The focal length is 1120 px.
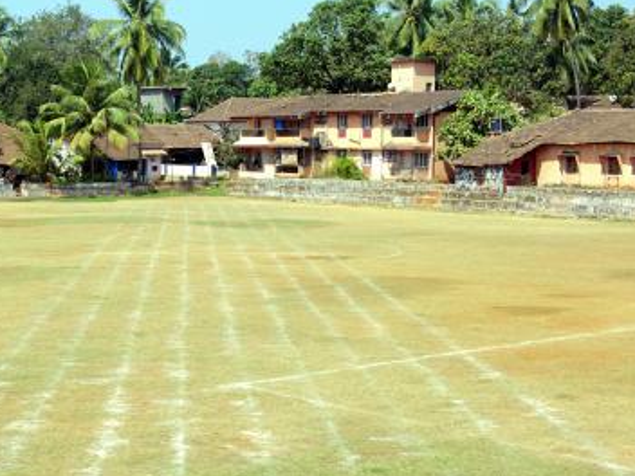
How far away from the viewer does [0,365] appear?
15.6 metres

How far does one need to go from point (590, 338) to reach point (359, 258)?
46.8 feet

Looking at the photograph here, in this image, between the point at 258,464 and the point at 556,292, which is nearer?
the point at 258,464

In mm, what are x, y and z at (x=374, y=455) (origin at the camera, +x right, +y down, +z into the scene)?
(560, 2156, 11161)

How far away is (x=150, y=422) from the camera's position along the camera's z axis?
12303 millimetres

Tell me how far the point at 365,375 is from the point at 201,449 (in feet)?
14.6

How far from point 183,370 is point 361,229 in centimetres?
3046

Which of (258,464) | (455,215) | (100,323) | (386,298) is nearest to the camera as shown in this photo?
(258,464)

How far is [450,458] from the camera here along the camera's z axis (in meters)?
11.1

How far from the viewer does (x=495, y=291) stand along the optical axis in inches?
990

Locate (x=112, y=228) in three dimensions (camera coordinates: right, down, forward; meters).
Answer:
(-8.39, -0.41, 45.45)

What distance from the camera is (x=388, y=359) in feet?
54.3

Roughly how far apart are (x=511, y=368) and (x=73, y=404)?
20.7 ft

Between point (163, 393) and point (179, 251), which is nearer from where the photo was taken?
point (163, 393)

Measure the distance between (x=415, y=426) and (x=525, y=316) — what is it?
30.7ft

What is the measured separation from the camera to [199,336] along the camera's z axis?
18.4 meters

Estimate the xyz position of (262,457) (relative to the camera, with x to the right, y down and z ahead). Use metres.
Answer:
(-0.54, 2.16, 11.02)

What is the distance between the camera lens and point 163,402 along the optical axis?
43.8 feet

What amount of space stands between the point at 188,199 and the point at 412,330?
57.5 m

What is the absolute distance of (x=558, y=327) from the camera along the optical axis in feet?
65.8

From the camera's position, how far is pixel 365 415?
12884mm

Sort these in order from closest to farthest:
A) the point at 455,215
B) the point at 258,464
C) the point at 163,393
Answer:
the point at 258,464 → the point at 163,393 → the point at 455,215

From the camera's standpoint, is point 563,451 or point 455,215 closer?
point 563,451
